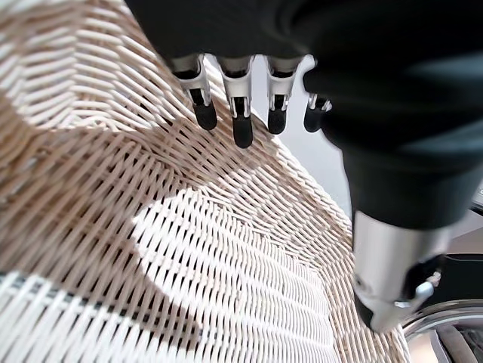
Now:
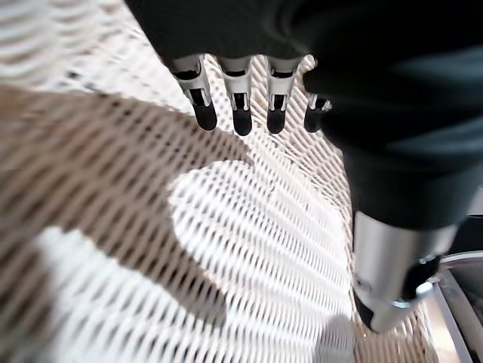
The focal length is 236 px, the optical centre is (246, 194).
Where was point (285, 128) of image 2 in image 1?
[250, 204]
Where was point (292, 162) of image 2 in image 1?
[262, 235]
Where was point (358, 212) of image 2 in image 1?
on the gripper
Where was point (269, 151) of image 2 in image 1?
[234, 231]
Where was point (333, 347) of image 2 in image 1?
out of view
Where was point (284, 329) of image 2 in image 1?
out of view
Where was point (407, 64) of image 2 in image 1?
on the gripper
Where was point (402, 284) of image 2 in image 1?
on the gripper
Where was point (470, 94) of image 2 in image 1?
on the gripper
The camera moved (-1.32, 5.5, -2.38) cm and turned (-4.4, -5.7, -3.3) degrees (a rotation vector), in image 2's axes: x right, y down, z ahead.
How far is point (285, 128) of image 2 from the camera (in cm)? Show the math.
Same point in image 1: (250, 204)
Lens distortion: small
Corrected for the turn = (250, 204) rotated by (4.4, 5.7, 3.3) degrees = (274, 187)
Shift in y = 187 - 128 = 59 px
Pixels from centre = 187 - 194 = -7 px
Depth = (focal length * move down - pixels from centre * move ahead) / shift = (236 * 5.5 - (-7) * (-2.38)) / 59 = (1298 - 16.66) / 59 = 1281.34 / 59 = 21.7 cm
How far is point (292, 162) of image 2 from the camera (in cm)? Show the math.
Same point in image 1: (262, 235)
Lens distortion: small
Corrected for the turn = (262, 235) rotated by (4.4, 5.7, 3.3) degrees = (284, 218)
Shift in y = 218 - 162 = 56 px
Pixels from centre = 218 - 194 = 24 px
Depth = (focal length * move down - pixels from centre * move ahead) / shift = (236 * 5.5 - 24 * (-2.38)) / 56 = (1298 - (-57.12)) / 56 = 1355.12 / 56 = 24.2 cm
